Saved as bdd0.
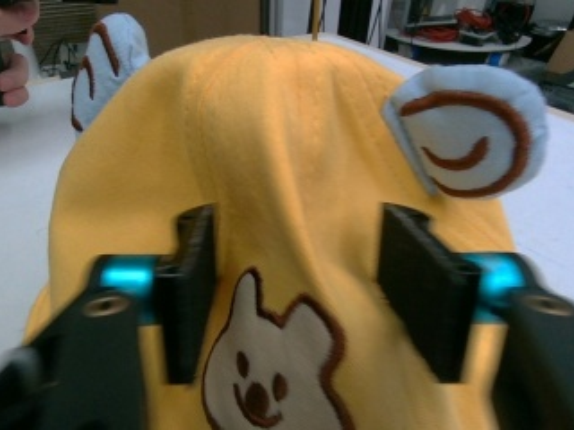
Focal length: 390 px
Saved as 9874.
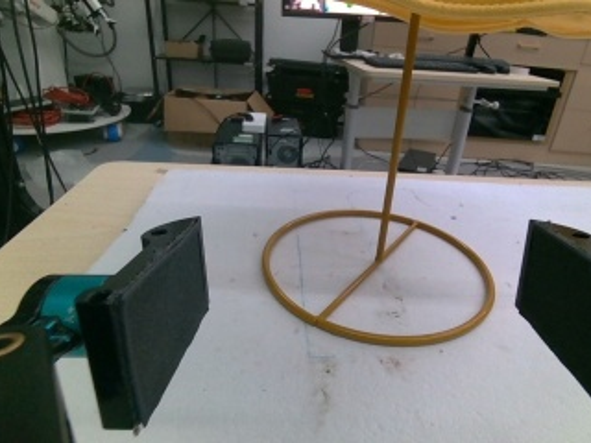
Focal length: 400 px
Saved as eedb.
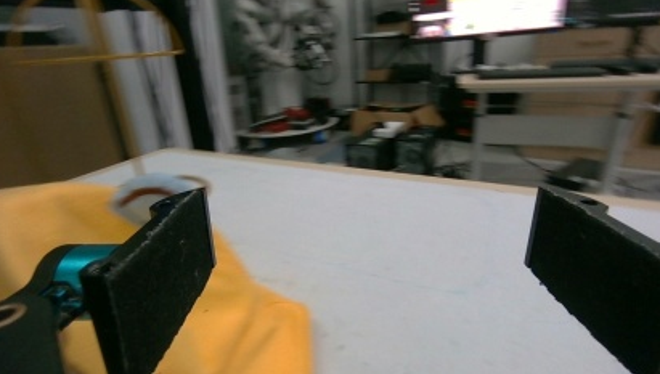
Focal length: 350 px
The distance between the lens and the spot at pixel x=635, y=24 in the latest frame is 1359 mm.
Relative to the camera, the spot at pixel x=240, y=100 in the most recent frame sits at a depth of 3042 mm.
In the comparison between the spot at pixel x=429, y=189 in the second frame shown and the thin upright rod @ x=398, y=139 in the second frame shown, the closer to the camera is the thin upright rod @ x=398, y=139 in the second frame shown.
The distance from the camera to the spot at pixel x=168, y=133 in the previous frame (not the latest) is 2718 mm.
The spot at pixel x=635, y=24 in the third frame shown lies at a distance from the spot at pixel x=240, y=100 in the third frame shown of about 2609 mm.
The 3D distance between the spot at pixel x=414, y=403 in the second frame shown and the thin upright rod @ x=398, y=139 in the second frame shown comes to 149 mm.
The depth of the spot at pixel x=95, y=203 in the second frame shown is 393 mm.
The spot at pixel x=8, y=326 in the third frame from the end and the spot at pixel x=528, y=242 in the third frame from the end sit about 284 mm from each other.
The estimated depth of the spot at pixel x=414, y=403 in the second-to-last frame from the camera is 185 mm.
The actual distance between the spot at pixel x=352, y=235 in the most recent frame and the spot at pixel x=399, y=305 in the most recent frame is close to 106 mm.
